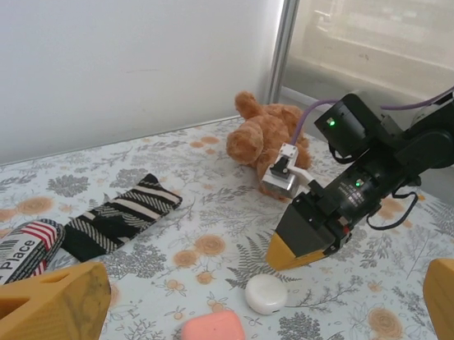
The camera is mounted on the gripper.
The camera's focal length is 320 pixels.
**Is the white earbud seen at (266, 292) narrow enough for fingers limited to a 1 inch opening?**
Nope.

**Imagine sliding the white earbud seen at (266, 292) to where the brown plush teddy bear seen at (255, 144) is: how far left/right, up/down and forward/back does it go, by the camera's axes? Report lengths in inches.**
Left by 0.6 inches, up by 6.9 inches, forward by 6.2 inches.

